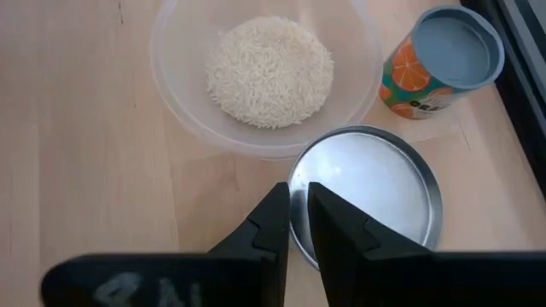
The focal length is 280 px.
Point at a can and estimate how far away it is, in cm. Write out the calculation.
Position in the image: (444, 62)
Endpoints: (416, 24), (456, 98)
Size in the image = sqrt((456 - 416)**2 + (98 - 24)**2) = 84 px
Actual size ~ 5.8 cm
Depth = focal length * actual size / size in the image = 280 * 5.8 / 84 = 19.3 cm
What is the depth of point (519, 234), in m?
0.214
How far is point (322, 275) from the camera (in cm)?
8.6
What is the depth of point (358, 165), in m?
0.125
